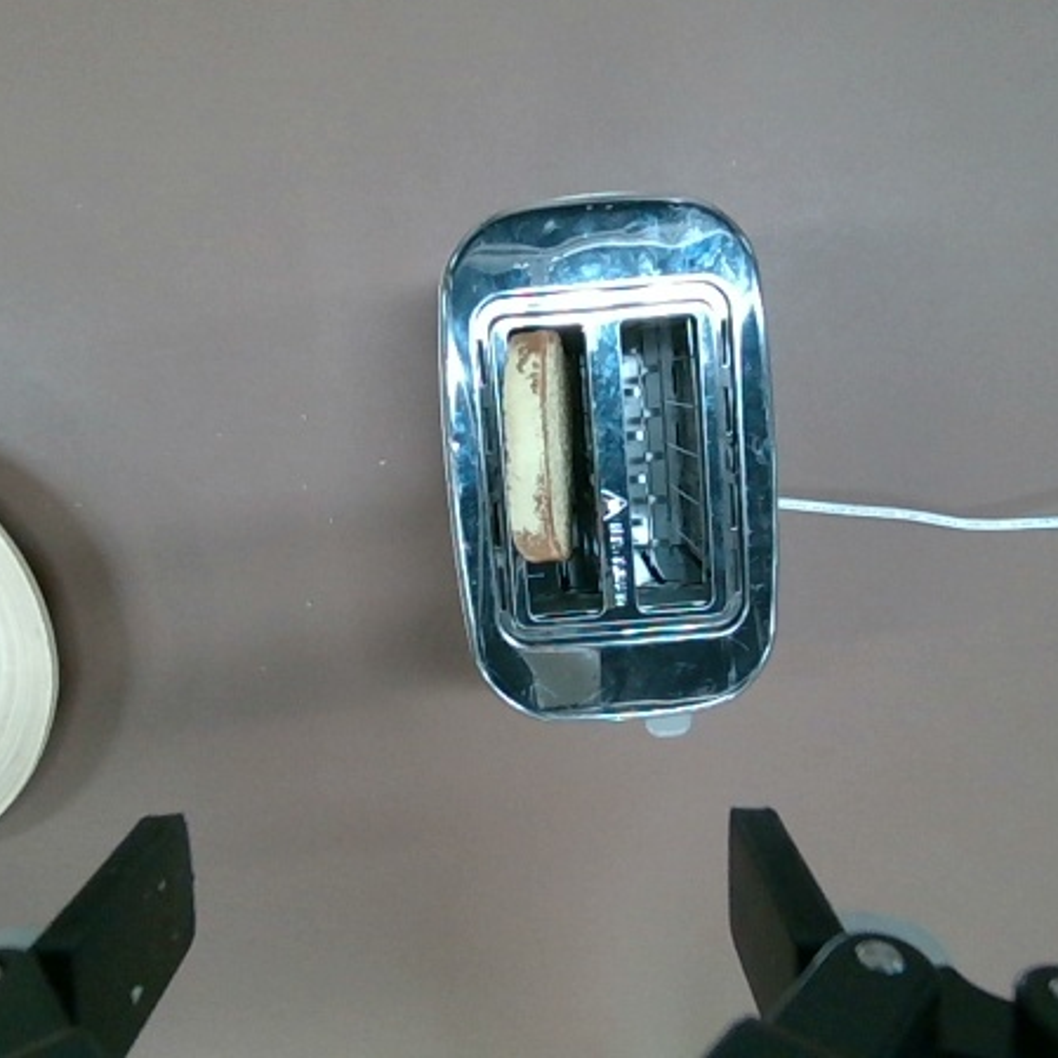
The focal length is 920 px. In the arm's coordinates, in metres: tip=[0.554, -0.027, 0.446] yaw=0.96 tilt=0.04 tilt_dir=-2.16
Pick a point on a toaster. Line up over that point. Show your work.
Toaster: pixel (602, 333)
Where the gripper would land: (516, 555)
Gap right in the picture ≈ 0.041 m
Gap up in the picture ≈ 0.103 m
Picture right, in the arm's axes = (cos(yaw), sin(yaw)) = (cos(0.96), sin(0.96)) = (0.574, 0.819)
Picture up, in the arm's axes = (-sin(yaw), cos(yaw)) = (-0.819, 0.574)
Move = gap right × picture right + gap up × picture up = 0.041 × (0.574, 0.819) + 0.103 × (-0.819, 0.574) = (-0.061, 0.093) m
Goal = tip + move = (0.554, -0.027) + (-0.061, 0.093) = (0.493, 0.066) m
Distance to move = √((-0.061)² + 0.093²) = 0.111 m
Lined up to begin with (within 0.02 m)? 0.111 ≥ 0.02, so no
